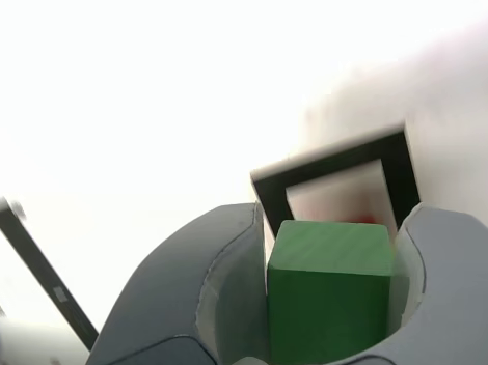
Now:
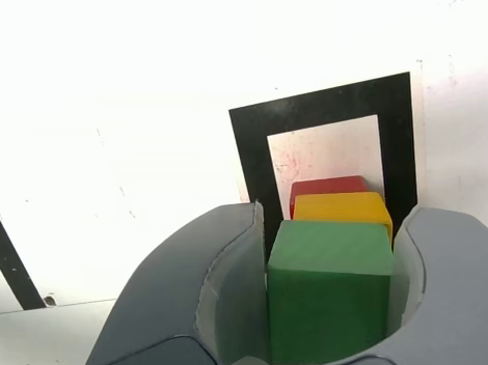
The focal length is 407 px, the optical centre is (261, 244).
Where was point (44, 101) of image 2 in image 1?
[91, 185]
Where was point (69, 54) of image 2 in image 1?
[108, 146]
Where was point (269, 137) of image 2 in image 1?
[287, 188]
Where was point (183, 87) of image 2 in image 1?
[208, 160]
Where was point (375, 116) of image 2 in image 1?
[379, 159]
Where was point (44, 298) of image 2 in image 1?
hidden
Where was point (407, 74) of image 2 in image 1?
[403, 128]
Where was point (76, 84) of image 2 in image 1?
[117, 169]
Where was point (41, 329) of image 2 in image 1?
out of view
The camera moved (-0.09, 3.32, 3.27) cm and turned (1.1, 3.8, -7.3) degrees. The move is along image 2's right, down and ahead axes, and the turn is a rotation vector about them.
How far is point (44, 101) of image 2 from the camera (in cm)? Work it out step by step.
Same point in image 1: (91, 185)
Lens distortion: small
Without the rotation = (91, 185) rotated by (-1.1, -3.8, 7.3) degrees = (68, 168)
Parallax in y = 168 - 101 = 67 px
Pixels from centre = 168 - 244 = -76 px
Depth = (focal length · move down - pixels from centre · move ahead) / parallax = (407 · 3.32 - (-76) · 3.27) / 67 = (1351.24 - (-248.52)) / 67 = 1599.76 / 67 = 23.9 cm
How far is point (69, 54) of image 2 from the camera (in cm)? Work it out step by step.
Same point in image 1: (108, 146)
Lens distortion: small
Without the rotation = (108, 146) rotated by (-1.1, -3.8, 7.3) degrees = (91, 131)
Parallax in y = 131 - 54 = 77 px
Pixels from centre = 131 - 244 = -113 px
Depth = (focal length · move down - pixels from centre · move ahead) / parallax = (407 · 3.32 - (-113) · 3.27) / 77 = (1351.24 - (-369.51)) / 77 = 1720.75 / 77 = 22.3 cm
